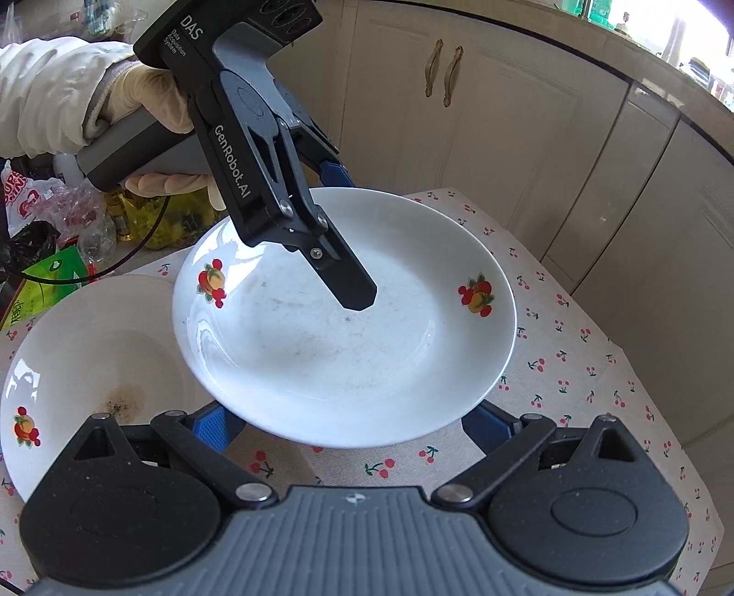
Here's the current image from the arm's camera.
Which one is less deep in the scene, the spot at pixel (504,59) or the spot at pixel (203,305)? The spot at pixel (203,305)
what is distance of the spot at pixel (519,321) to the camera 27.5 centimetres
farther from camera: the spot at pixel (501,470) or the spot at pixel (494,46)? The spot at pixel (494,46)
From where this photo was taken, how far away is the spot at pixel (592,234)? 45.3 centimetres
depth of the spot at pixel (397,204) 19.9 centimetres
